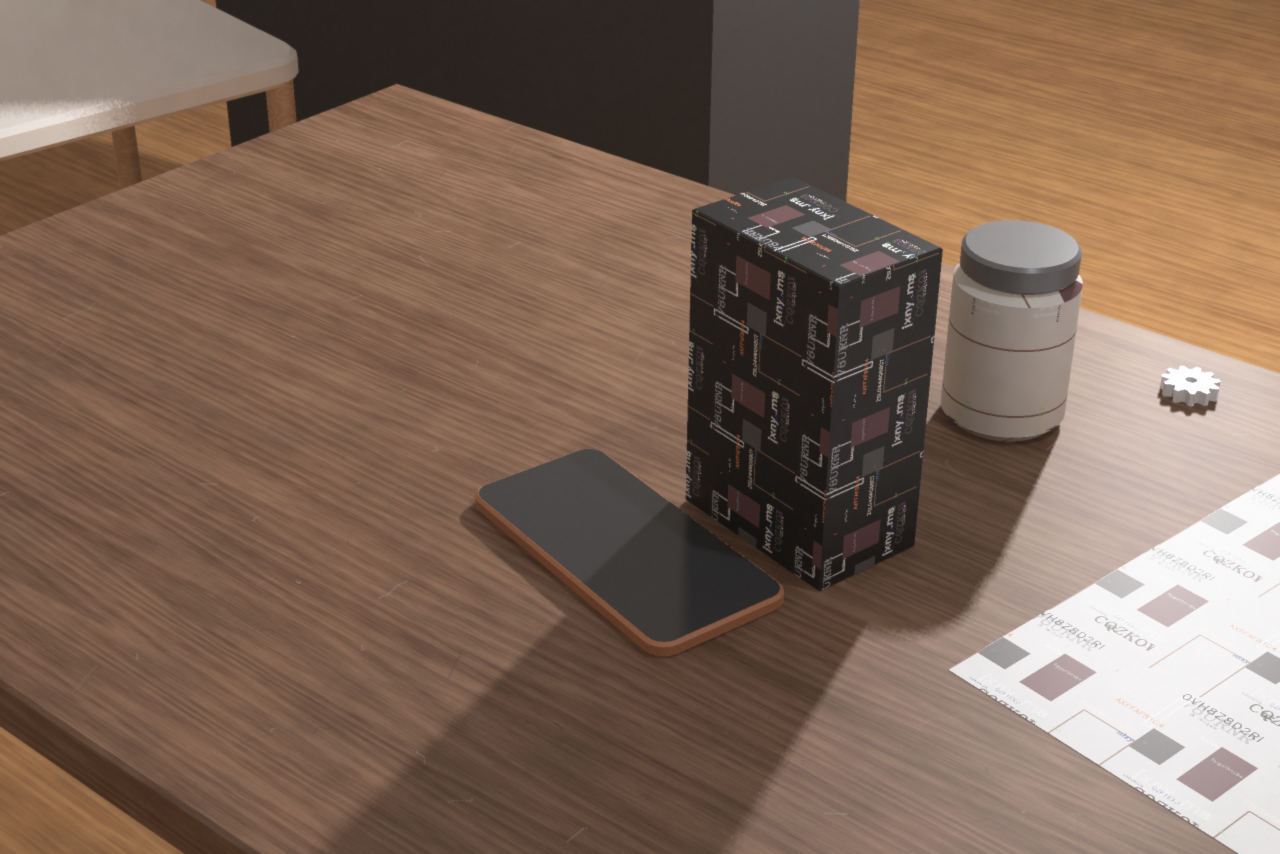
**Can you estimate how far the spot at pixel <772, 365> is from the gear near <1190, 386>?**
Around 30.1 centimeters

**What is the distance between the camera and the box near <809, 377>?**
Around 85.0 centimeters

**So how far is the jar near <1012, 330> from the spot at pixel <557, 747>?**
Around 33.7 centimeters

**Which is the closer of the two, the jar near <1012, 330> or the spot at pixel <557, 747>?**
The spot at pixel <557, 747>

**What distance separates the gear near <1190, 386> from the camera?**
Around 105.0 centimeters

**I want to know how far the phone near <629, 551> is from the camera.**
Around 90.9 centimeters

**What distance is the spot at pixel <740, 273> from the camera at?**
Around 86.6 centimeters

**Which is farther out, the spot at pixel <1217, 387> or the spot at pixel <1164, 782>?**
The spot at pixel <1217, 387>

